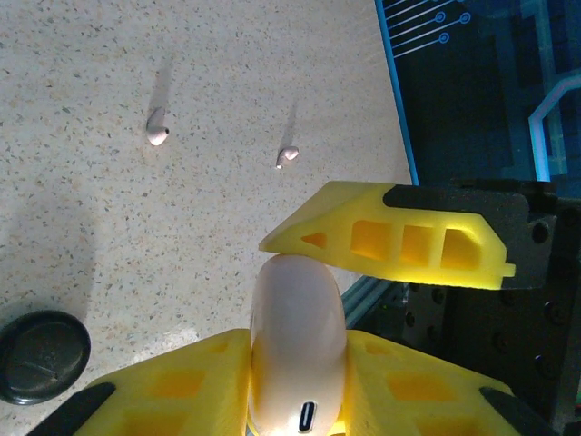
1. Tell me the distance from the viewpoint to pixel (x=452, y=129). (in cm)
67.4 cm
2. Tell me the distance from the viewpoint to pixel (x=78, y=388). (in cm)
21.9 cm
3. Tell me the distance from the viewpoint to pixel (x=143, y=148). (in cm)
26.8 cm
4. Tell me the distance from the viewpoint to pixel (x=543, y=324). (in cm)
10.2 cm
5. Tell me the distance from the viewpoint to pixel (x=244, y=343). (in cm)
8.3 cm
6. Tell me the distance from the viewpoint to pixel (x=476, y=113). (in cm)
64.4 cm
